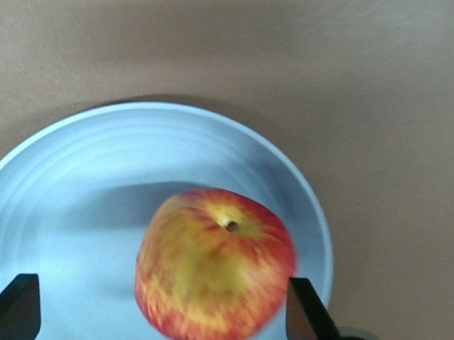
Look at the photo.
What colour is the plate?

Light blue

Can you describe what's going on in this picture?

A red and yellow apple rests on a round, light blue plate, which sits on a plain brown surface. The black tips of a gripper poke in at the bottom of the view, one on either side of the apple.

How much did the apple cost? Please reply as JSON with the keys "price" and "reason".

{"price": null, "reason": "The photo can't show what the apple cost, and no price is visible."}

Gripper needs to go left or right to reach the plate at (36,205)?

left

